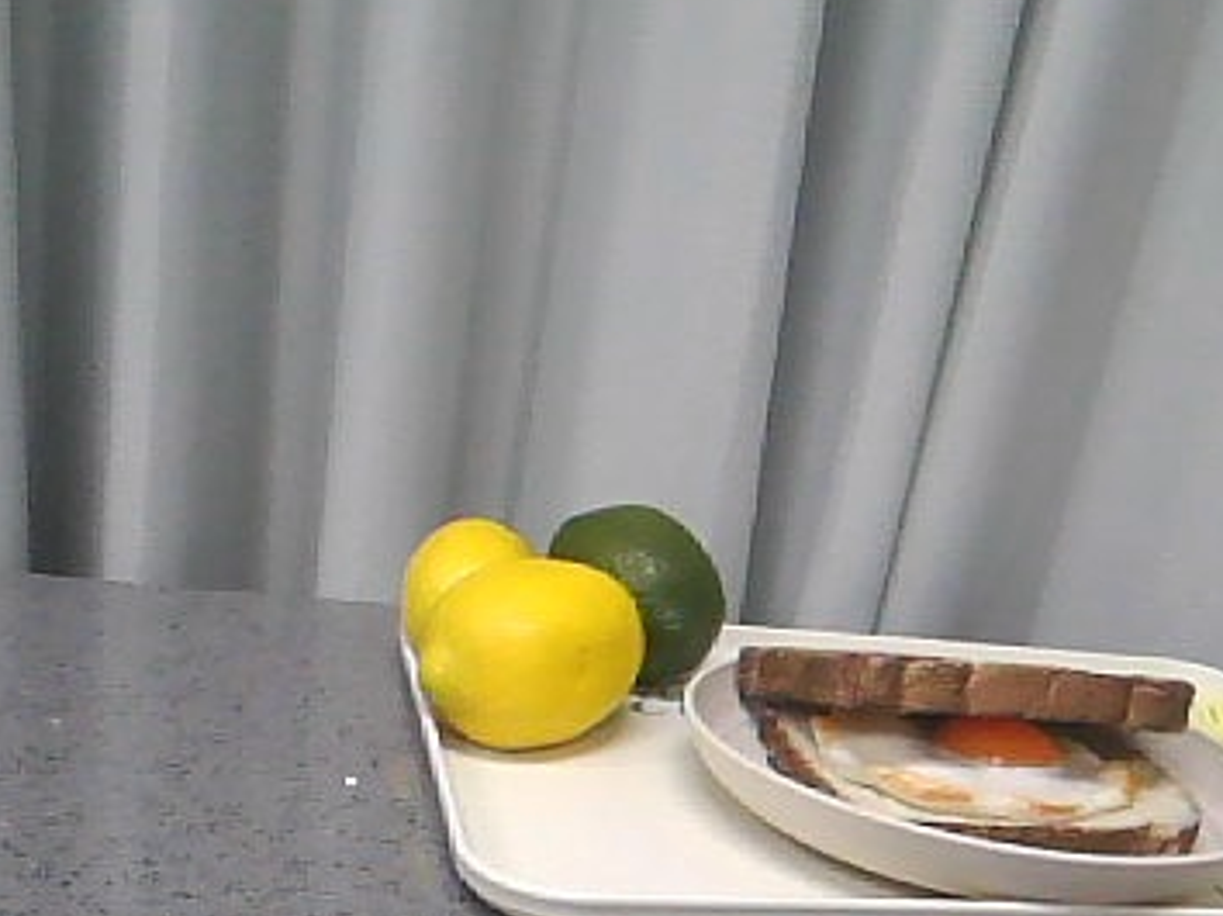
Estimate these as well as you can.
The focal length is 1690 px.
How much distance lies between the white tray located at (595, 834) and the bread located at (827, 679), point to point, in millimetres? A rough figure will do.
Approximately 92 mm

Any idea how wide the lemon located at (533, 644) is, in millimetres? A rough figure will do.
Approximately 75 mm

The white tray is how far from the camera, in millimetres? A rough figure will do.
Approximately 516 mm

